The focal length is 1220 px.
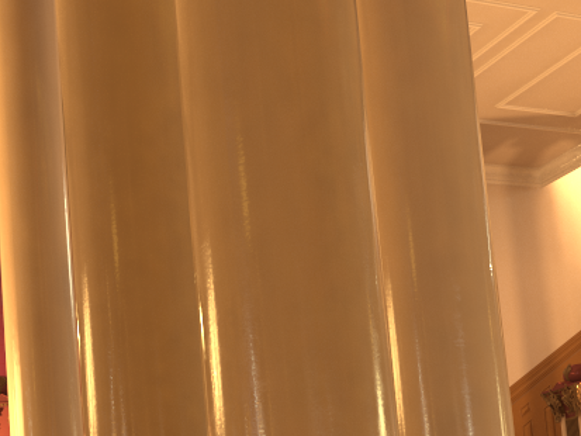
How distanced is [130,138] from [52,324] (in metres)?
3.24

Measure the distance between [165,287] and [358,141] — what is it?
82 cm

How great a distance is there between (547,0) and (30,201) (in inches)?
209

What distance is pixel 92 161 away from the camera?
10.0 ft

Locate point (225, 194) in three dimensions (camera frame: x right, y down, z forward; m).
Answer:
(-0.11, -0.04, 2.25)

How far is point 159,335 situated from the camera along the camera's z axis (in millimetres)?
2915

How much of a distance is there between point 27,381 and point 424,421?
3.25 m

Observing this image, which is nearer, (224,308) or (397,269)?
(224,308)

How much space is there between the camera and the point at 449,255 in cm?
331

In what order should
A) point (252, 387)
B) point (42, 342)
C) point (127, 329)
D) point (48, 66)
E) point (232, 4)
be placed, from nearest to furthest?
point (252, 387) → point (232, 4) → point (127, 329) → point (42, 342) → point (48, 66)

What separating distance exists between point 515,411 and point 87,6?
10752 mm

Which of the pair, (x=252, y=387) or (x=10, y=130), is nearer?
(x=252, y=387)

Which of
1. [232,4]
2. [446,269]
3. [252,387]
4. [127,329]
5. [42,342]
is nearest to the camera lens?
[252,387]

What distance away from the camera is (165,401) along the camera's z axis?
287 cm

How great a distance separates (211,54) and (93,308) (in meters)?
0.88

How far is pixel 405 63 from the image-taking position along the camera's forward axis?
347 centimetres

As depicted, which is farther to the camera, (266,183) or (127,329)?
(127,329)

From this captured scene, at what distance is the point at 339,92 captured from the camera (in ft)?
7.60

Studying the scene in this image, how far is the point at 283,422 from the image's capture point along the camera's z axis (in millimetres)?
2100

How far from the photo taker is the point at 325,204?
2.22 meters

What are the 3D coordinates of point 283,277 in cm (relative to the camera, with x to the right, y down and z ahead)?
(-1, 11, 217)

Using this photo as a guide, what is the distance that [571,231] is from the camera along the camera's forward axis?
46.7 ft

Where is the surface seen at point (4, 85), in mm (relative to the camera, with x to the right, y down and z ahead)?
(-1387, -627, 6464)
